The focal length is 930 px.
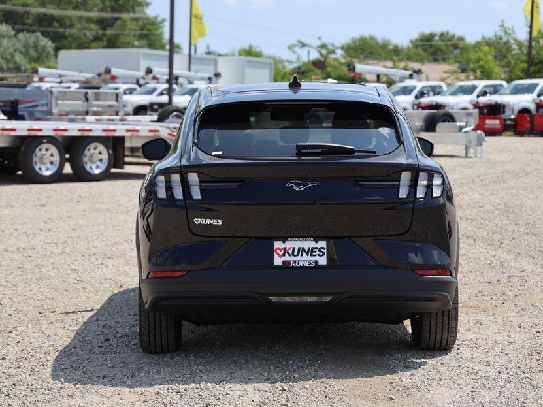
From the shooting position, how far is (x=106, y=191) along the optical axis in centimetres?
1572

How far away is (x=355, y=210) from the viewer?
5.05 metres

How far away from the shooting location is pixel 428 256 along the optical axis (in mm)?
5101

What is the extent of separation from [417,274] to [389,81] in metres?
49.6

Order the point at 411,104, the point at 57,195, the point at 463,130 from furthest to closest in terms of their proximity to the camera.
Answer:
the point at 411,104 > the point at 463,130 > the point at 57,195

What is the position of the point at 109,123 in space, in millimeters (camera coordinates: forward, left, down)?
(19184, 3308, -1641)

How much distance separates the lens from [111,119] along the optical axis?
22228 millimetres

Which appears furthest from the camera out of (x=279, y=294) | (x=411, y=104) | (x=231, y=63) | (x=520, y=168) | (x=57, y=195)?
(x=231, y=63)

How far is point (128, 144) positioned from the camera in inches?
709

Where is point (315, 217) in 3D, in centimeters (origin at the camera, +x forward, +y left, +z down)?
(506, -24, 7)

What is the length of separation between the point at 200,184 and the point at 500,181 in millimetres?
12965

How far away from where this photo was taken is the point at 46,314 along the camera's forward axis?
6.89 meters

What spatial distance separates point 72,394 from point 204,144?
5.11 ft

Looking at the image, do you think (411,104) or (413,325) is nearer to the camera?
(413,325)

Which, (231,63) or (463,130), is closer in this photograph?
(463,130)

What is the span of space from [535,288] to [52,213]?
7279 mm

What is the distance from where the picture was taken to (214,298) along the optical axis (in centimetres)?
508

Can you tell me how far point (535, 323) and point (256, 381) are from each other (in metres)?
2.37

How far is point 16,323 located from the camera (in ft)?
21.7

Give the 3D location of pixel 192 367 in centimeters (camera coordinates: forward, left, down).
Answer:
(543, 46, 95)

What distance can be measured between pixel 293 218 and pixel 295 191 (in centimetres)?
15

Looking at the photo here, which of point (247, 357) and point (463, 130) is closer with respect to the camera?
point (247, 357)

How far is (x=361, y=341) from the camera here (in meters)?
6.04
